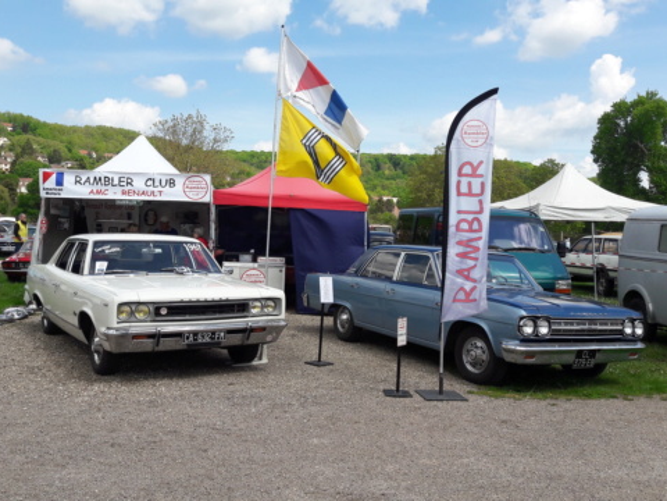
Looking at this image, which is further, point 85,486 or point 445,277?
point 445,277

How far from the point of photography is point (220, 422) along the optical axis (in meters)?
5.73

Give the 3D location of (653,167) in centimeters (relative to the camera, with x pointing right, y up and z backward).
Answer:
(2050, 530, -4325)

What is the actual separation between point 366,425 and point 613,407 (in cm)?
281

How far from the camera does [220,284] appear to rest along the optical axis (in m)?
7.78

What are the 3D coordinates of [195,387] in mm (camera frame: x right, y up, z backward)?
(-1434, -1419, -6976)

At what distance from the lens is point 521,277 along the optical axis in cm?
871

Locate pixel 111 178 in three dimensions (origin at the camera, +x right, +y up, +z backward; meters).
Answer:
(-4.14, 1.34, -12.54)

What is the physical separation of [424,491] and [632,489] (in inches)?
57.1

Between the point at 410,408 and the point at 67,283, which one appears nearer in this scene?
the point at 410,408

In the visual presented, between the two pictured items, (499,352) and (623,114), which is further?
(623,114)

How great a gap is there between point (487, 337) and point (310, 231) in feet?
22.2

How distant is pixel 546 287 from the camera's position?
12.1 meters

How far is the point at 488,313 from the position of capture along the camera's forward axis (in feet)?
24.1

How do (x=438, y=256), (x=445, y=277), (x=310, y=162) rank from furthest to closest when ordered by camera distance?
1. (x=310, y=162)
2. (x=438, y=256)
3. (x=445, y=277)

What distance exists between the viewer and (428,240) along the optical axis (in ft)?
47.5

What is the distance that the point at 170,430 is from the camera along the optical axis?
5.45 metres

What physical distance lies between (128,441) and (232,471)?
1050mm

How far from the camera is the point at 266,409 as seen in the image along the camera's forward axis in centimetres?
620

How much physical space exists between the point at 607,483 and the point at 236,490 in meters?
2.53

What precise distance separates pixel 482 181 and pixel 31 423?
473 centimetres

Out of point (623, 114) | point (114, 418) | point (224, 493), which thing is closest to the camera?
point (224, 493)

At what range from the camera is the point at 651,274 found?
10.9 metres
